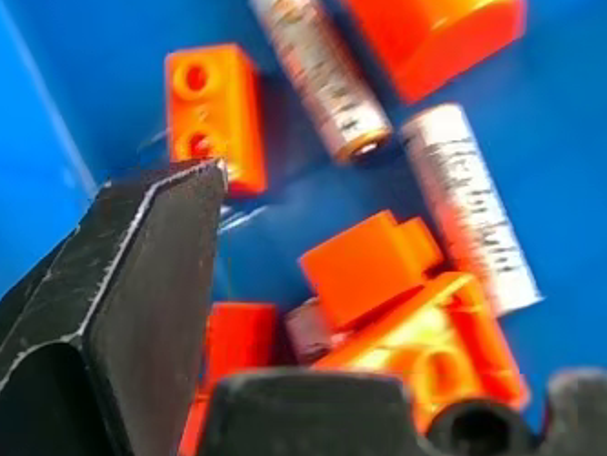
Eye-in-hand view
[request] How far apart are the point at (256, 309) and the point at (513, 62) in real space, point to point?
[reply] 81 mm
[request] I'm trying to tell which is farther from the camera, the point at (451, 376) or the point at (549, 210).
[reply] The point at (549, 210)
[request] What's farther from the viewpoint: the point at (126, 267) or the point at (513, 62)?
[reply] The point at (513, 62)
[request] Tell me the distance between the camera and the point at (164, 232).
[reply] 79 mm
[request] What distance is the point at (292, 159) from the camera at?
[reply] 172 mm
